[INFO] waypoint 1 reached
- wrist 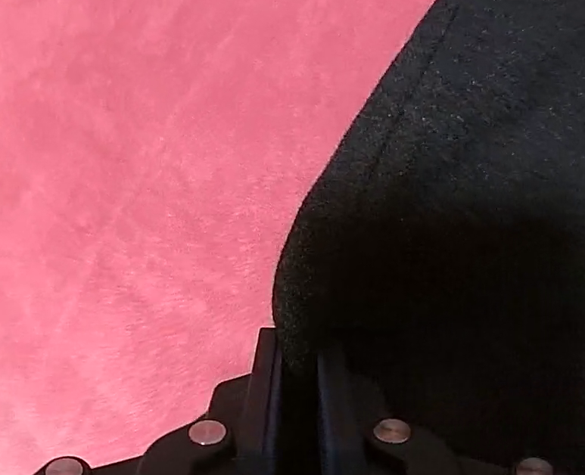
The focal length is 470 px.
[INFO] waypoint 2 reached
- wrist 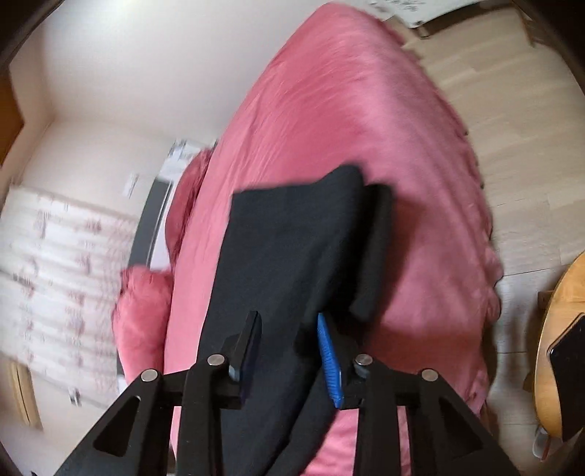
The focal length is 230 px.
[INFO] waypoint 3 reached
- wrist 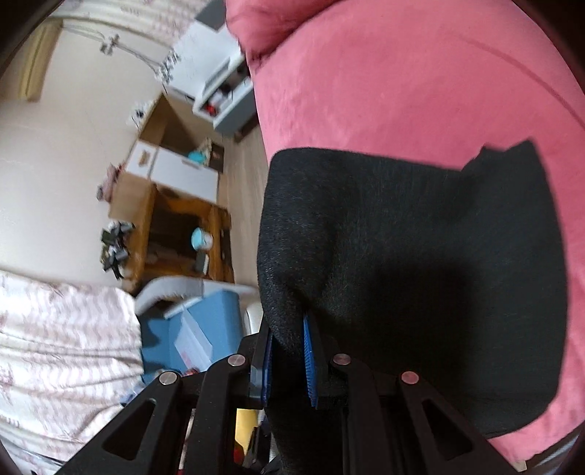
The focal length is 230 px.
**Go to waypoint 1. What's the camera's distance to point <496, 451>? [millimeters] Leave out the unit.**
113

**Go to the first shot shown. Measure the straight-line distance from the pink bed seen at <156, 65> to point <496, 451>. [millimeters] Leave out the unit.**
212

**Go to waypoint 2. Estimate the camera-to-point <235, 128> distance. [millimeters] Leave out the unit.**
699

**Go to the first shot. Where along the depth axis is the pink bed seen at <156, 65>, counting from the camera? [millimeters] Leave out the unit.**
210

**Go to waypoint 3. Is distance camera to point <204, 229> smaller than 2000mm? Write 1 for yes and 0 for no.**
1

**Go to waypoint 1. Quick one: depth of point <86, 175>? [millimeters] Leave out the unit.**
212

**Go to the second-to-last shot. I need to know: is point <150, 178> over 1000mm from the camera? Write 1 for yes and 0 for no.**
1

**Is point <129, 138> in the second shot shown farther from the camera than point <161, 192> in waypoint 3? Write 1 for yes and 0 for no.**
1

